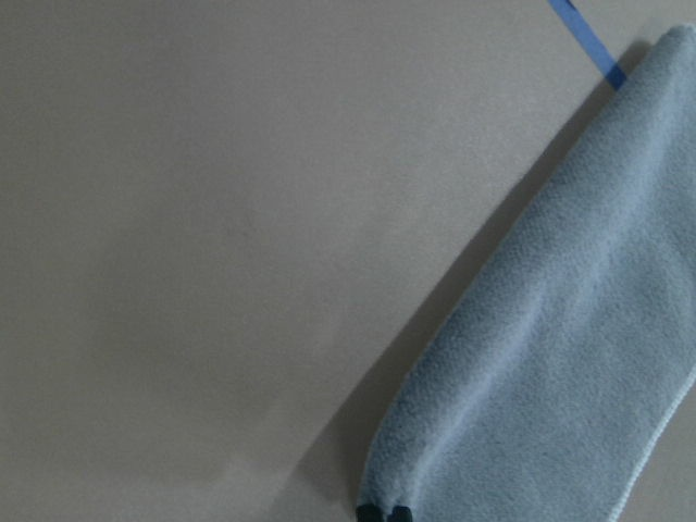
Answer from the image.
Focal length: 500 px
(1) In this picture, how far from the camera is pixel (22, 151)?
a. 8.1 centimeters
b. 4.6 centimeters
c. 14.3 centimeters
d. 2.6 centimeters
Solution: c.
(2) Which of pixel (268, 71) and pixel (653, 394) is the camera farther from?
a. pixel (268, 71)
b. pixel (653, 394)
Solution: b.
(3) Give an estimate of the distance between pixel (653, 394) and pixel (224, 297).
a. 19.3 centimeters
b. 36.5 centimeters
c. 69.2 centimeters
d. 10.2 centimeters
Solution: a.
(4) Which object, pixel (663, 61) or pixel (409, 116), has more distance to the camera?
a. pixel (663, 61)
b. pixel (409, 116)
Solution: a.
